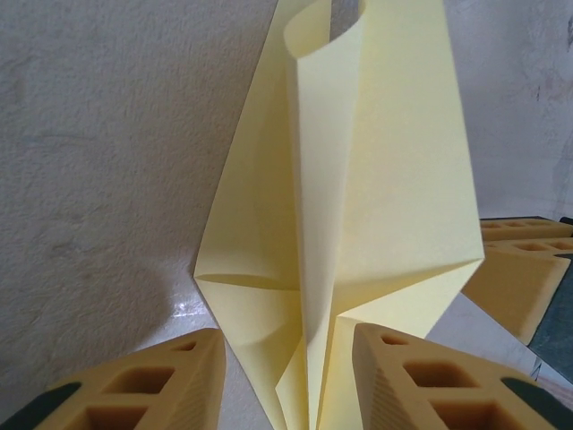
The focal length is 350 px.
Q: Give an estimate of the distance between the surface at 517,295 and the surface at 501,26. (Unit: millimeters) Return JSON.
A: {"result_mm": 161}
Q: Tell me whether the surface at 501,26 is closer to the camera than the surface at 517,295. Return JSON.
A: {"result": false}
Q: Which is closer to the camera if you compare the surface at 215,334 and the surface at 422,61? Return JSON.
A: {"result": "surface at 215,334"}
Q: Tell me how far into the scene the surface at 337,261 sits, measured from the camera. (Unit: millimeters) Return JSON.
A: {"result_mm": 109}
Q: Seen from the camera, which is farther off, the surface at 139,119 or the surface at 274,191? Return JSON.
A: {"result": "surface at 274,191"}
